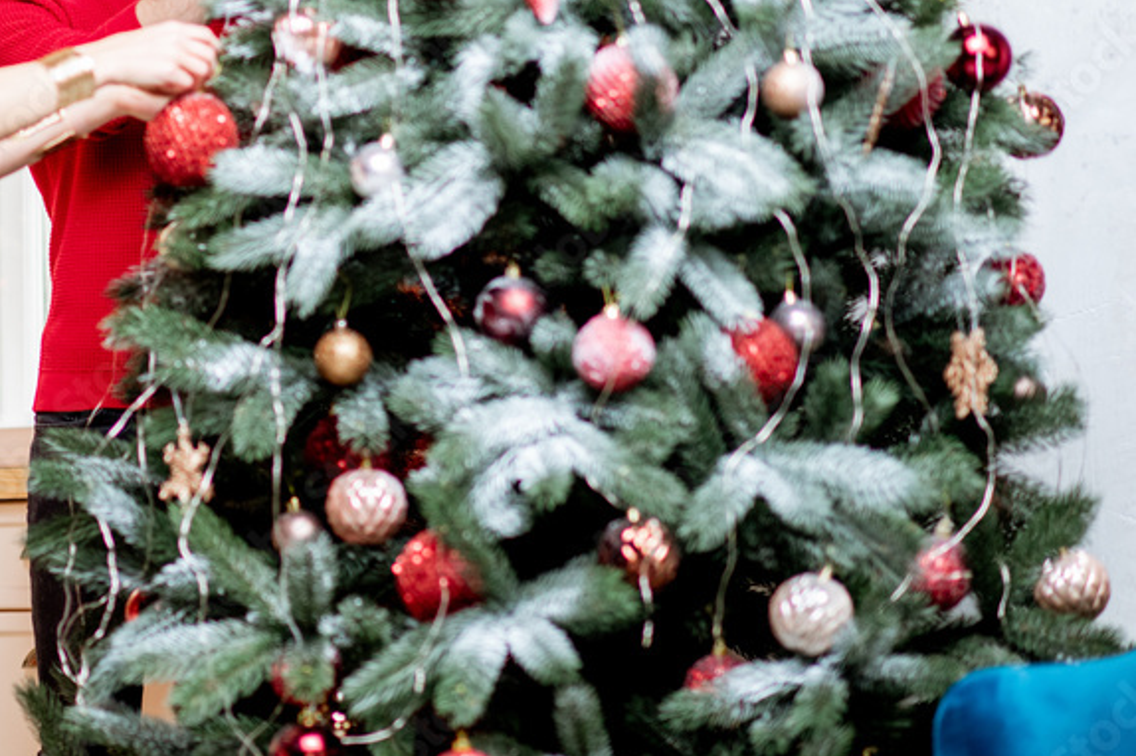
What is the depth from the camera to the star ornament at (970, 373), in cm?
402.1
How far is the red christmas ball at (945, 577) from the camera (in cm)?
394.9
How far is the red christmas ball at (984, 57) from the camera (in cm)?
406.1
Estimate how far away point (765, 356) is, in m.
3.905
